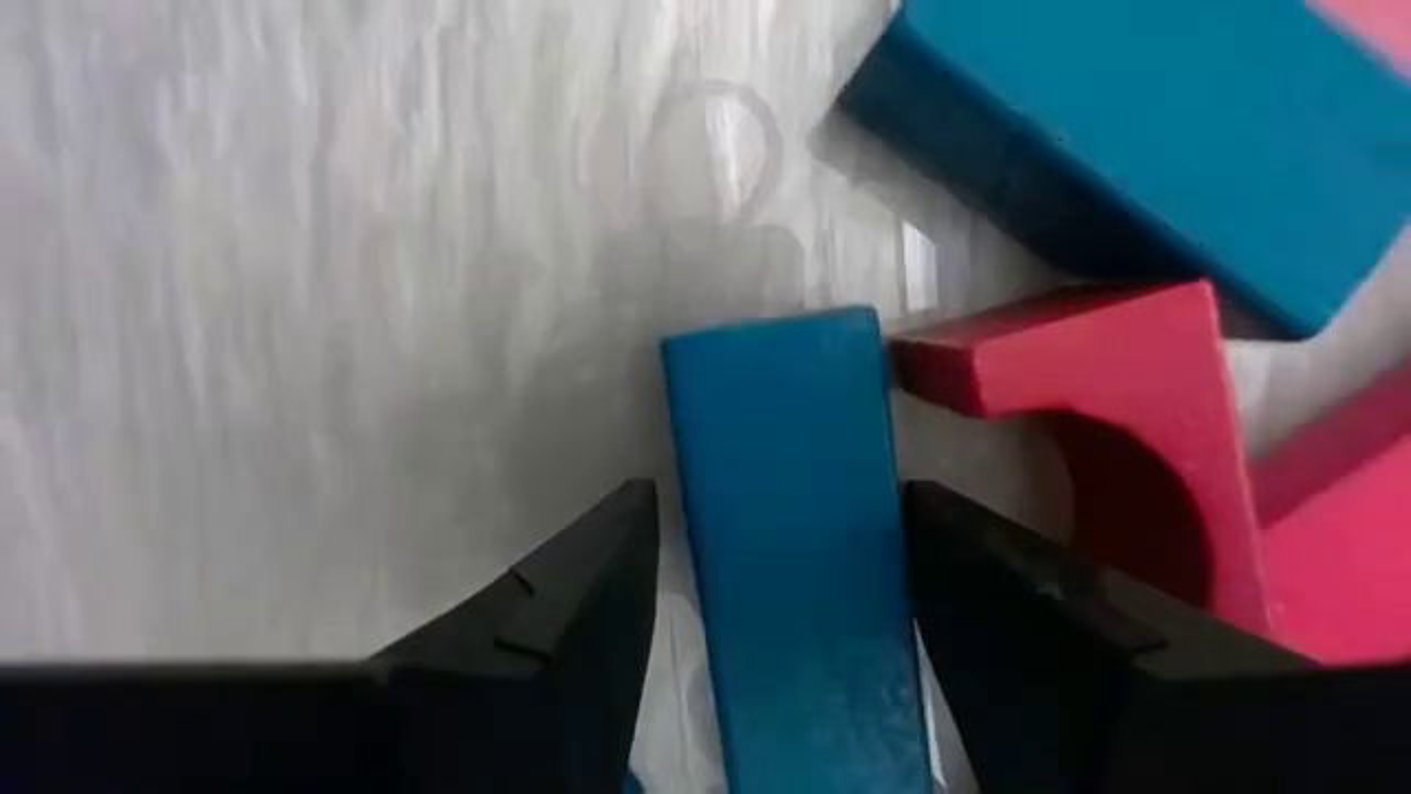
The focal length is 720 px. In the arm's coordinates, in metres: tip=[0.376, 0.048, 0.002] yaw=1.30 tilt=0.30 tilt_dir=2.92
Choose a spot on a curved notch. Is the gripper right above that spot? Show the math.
Curved notch: pixel (1114, 422)
Spot straight below the gripper: (776, 519)
Offset right in the image ≈ 0.036 m
Offset up in the image ≈ 0.017 m
Image right, in the arm's axes = (cos(yaw), sin(yaw)) = (cos(1.30), sin(1.30)) = (0.267, 0.964)
Image up, in the arm's axes = (-sin(yaw), cos(yaw)) = (-0.964, 0.267)
Move = offset right × image right + offset up × image up = 0.036 × (0.267, 0.964) + 0.017 × (-0.964, 0.267) = (-0.007, 0.039) m
New position = tip + move = (0.376, 0.048) + (-0.007, 0.039) = (0.369, 0.087) m
Distance to move = √((-0.007)² + 0.039²) = 0.040 m
Lined up (within 0.02 m)? 0.040 ≥ 0.02, so no
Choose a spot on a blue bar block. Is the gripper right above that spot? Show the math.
Blue bar block: pixel (790, 530)
Spot straight below the gripper: (776, 519)
Offset right in the image ≈ 0.000 m
Offset up in the image ≈ 0.002 m
Image right, in the arm's axes = (cos(yaw), sin(yaw)) = (cos(1.30), sin(1.30)) = (0.267, 0.964)
Image up, in the arm's axes = (-sin(yaw), cos(yaw)) = (-0.964, 0.267)
Move = offset right × image right + offset up × image up = 0.000 × (0.267, 0.964) + 0.002 × (-0.964, 0.267) = (-0.002, 0.001) m
New position = tip + move = (0.376, 0.048) + (-0.002, 0.001) = (0.374, 0.049) m
Distance to move = √((-0.002)² + 0.001²) = 0.002 m
Lined up (within 0.02 m)? 0.002 < 0.02, so yes
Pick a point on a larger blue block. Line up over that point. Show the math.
Larger blue block: pixel (1125, 135)
Spot straight below the gripper: (776, 519)
Offset right in the image ≈ 0.035 m
Offset up in the image ≈ 0.049 m
Image right, in the arm's axes = (cos(yaw), sin(yaw)) = (cos(1.30), sin(1.30)) = (0.267, 0.964)
Image up, in the arm's axes = (-sin(yaw), cos(yaw)) = (-0.964, 0.267)
Move = offset right × image right + offset up × image up = 0.035 × (0.267, 0.964) + 0.049 × (-0.964, 0.267) = (-0.038, 0.047) m
New position = tip + move = (0.376, 0.048) + (-0.038, 0.047) = (0.338, 0.095) m
Distance to move = √((-0.038)² + 0.047²) = 0.060 m
Lined up before the move (within 0.02 m)? 0.060 ≥ 0.02, so no
